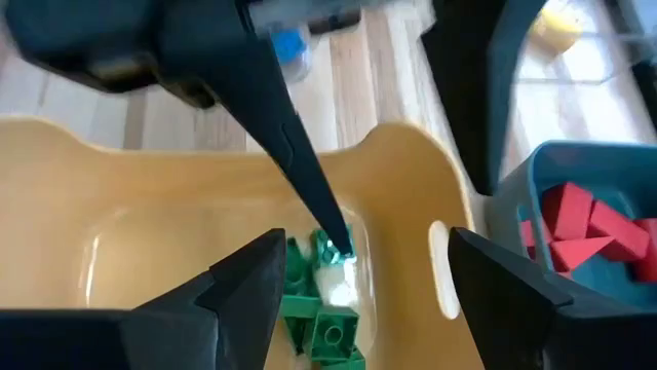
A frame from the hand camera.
Q: how far ahead of the gripper tips is the green block near (330, 339) along its axis
(Unit: inches) Tell me briefly.
A: Estimated 3.2 in.
Q: side-to-side offset of the green block near (330, 339) from fingertips
(Unit: inches) Tell me briefly.
A: Roughly 0.5 in left.
Q: Say whether the yellow tray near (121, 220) is less than 20 in from the pincer tips.
A: yep
Q: Measure the gap from the fingertips to the red block near (610, 224). (Unit: inches) Tell me briefly.
A: 12.9 in from the fingertips.
Q: How much up-down offset separates the green block near (330, 339) from the TCP's approach line in the tool frame in inches? Answer in a sentence.
A: Move 4.8 in down.
